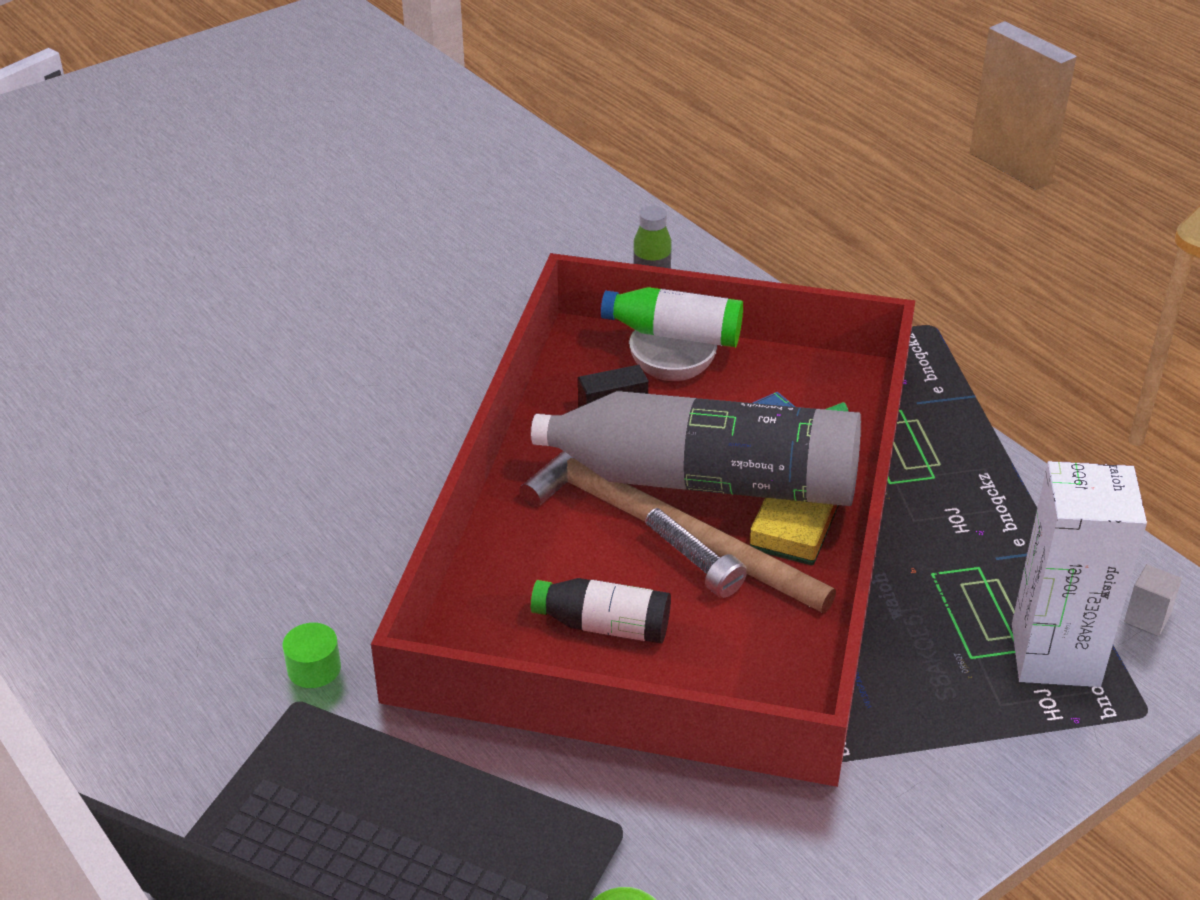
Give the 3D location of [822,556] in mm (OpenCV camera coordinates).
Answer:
(211, 101, 1605)

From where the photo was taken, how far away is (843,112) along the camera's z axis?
4.11 metres

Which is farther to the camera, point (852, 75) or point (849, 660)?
point (852, 75)

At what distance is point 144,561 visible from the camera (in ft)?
5.28

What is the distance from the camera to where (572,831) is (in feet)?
4.45

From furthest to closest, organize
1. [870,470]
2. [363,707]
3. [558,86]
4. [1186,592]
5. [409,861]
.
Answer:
[558,86]
[870,470]
[1186,592]
[363,707]
[409,861]

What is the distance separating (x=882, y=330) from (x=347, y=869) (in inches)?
32.94

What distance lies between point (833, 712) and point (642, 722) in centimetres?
17.4

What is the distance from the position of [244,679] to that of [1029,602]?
688 millimetres

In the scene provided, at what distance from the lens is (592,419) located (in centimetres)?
160.9

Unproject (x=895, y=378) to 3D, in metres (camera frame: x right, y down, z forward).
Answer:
(0.295, -0.071, 1.695)

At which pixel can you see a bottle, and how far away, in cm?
(676, 315), 177.5 cm

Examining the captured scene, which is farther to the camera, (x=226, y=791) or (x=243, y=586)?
(x=243, y=586)

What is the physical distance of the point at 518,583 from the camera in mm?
1579

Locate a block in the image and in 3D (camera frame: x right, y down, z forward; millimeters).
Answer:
[1152,599], at (492, 133, 1509)

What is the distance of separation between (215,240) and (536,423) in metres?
0.60

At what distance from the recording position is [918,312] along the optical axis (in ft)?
11.42

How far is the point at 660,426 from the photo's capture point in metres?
1.59

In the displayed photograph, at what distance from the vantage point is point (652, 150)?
3.98m
